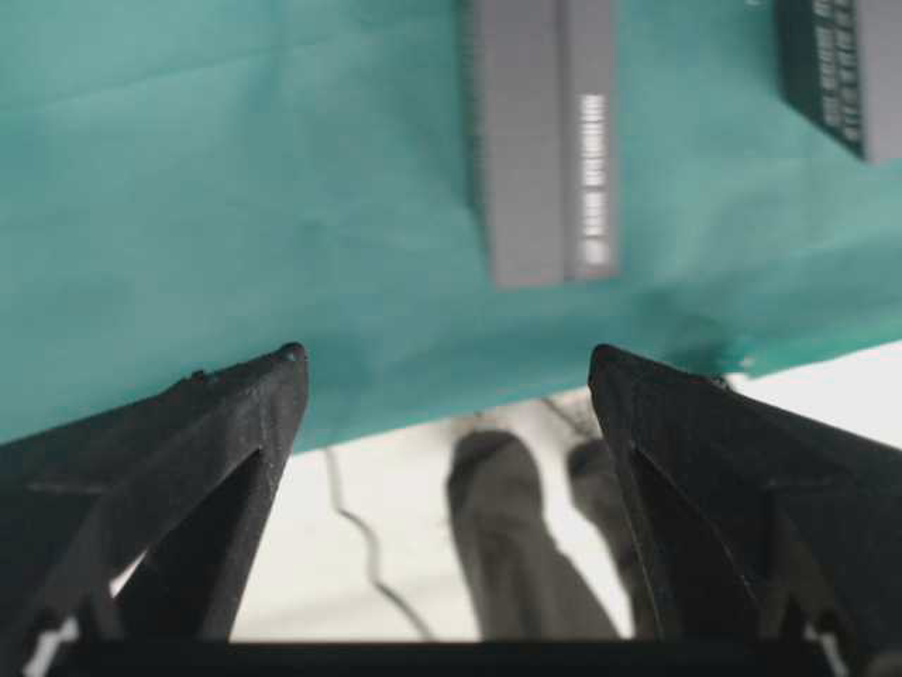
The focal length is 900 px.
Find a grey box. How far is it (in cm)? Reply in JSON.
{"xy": [543, 52], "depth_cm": 34.5}
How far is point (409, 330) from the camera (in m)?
0.51
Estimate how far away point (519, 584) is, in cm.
115.6
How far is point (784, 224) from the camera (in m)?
0.50
